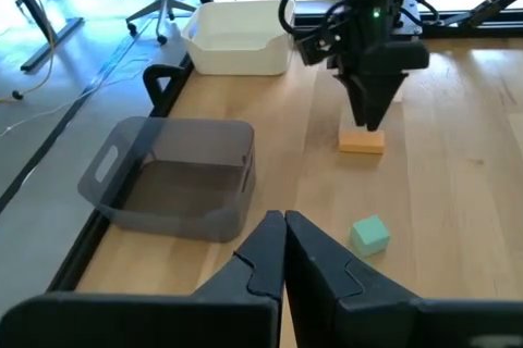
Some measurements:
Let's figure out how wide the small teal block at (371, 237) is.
40 mm
